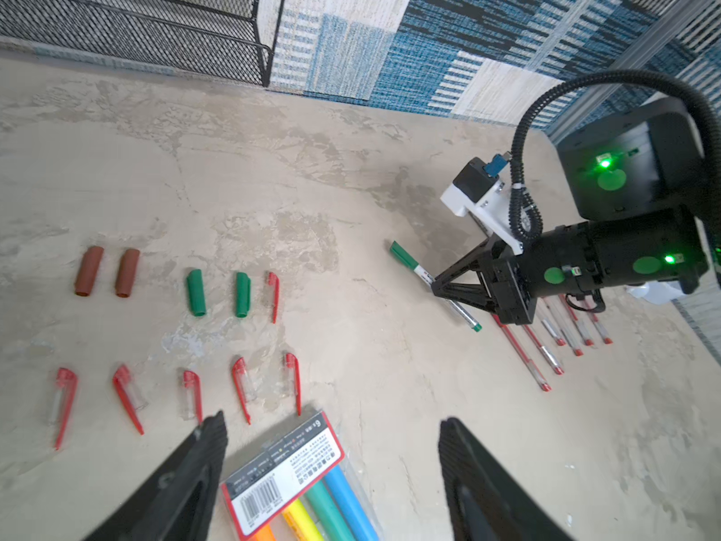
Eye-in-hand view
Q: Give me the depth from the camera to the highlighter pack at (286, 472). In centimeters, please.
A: 23.4 cm
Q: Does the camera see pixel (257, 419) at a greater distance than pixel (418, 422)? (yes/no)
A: No
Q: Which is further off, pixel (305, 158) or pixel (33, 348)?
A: Pixel (305, 158)
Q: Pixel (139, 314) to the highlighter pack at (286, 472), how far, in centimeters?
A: 17.7 cm
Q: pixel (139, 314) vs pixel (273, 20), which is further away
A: Pixel (273, 20)
